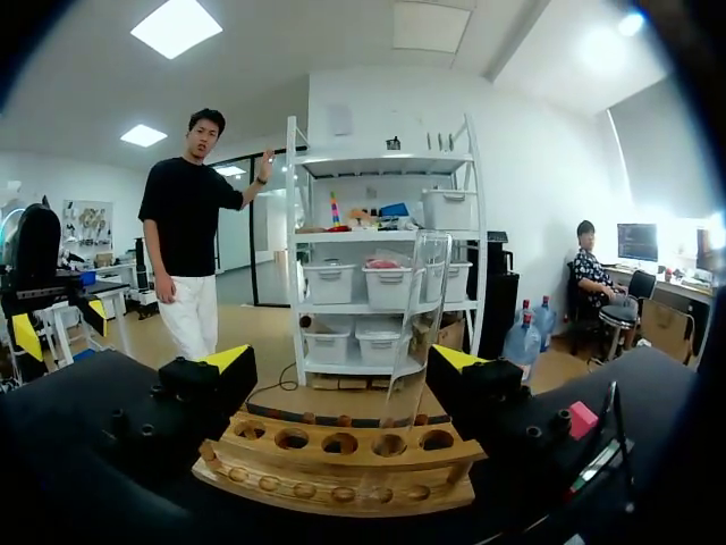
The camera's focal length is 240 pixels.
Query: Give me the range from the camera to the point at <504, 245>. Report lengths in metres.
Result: around 1.66 m
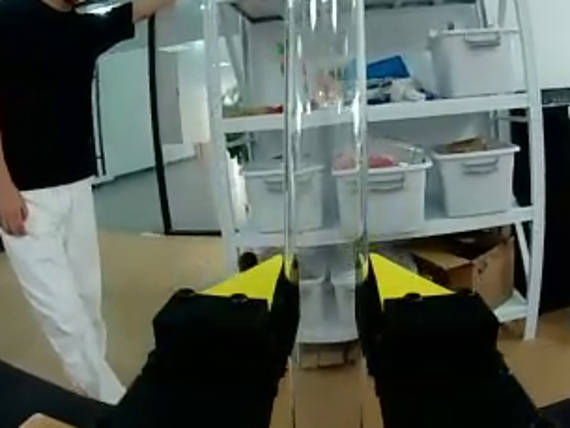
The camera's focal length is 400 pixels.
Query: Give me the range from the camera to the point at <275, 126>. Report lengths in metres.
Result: around 1.33 m
